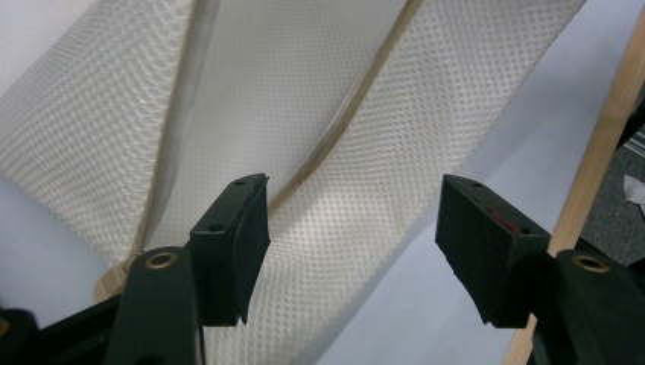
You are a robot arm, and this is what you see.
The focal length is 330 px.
### the depth at point <428, 82>? Round it.
18 cm

### What's the front-to-back distance from point <50, 166> to point <560, 178>, relative to the camera? Round it.
8 cm

### What's the front-to-back distance from point <137, 96> to point <309, 210>, relative to the camera? Round it.
8 cm

